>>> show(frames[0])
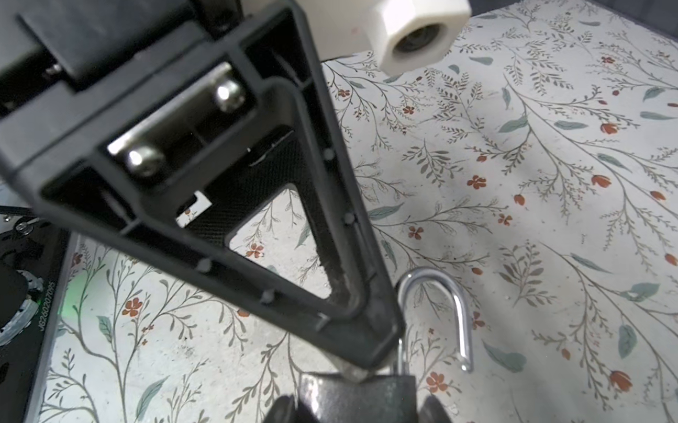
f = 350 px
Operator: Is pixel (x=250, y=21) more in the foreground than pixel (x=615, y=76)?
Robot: yep
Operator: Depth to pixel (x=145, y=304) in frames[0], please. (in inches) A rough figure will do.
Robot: approximately 12 in
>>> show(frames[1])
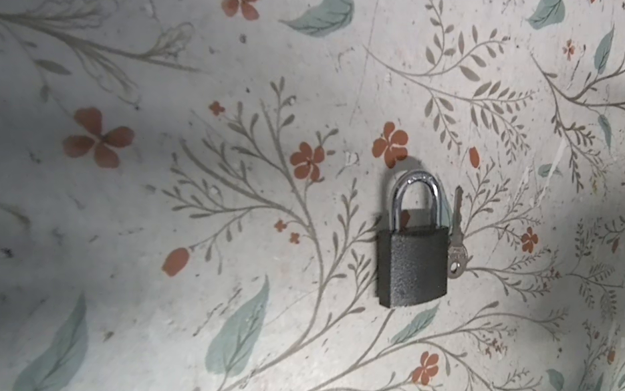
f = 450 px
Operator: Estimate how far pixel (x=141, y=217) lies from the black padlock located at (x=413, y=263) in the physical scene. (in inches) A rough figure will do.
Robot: approximately 4 in
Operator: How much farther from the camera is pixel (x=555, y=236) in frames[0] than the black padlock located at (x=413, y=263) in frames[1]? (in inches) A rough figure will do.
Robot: 4 in
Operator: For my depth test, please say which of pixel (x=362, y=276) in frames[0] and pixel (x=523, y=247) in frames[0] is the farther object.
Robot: pixel (x=523, y=247) in frames[0]
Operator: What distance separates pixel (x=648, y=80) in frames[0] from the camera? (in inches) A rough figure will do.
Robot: approximately 15 in
